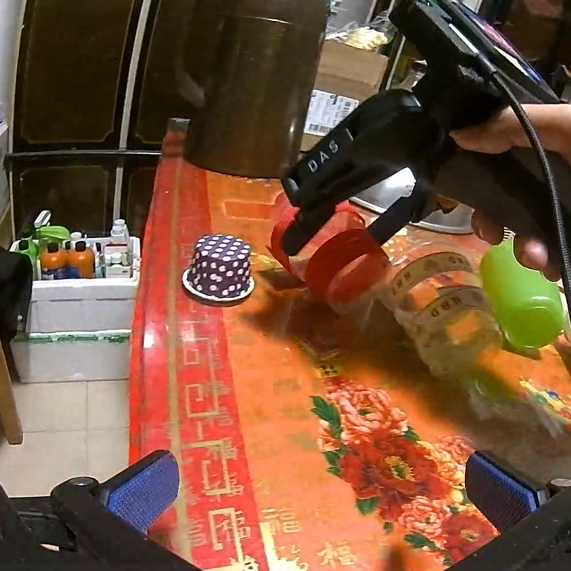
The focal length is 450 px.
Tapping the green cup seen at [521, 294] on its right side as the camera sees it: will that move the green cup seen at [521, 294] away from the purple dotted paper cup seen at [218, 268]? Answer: No.
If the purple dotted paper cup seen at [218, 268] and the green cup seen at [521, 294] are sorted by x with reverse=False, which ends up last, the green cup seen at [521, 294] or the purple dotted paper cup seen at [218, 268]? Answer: The green cup.
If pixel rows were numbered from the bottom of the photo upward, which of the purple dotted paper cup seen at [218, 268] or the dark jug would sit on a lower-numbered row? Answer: The purple dotted paper cup.
